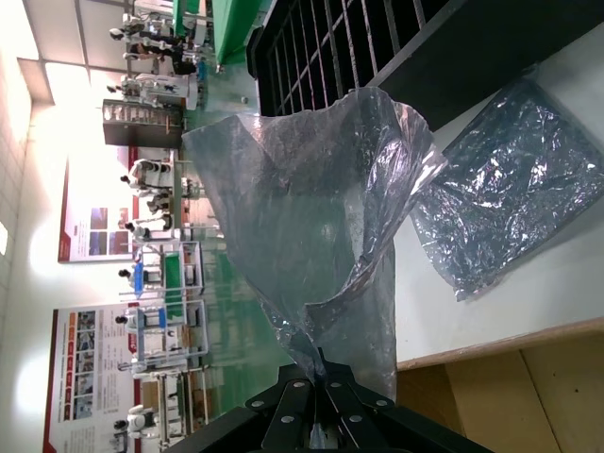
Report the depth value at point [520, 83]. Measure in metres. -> About 0.389 metres
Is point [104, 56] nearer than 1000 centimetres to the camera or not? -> Yes
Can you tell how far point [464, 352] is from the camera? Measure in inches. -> About 11.0 inches
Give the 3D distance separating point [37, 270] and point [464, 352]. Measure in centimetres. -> About 724.7 centimetres
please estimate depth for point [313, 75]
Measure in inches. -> About 23.5 inches
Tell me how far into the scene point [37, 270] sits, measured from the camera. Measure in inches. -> About 235.9 inches
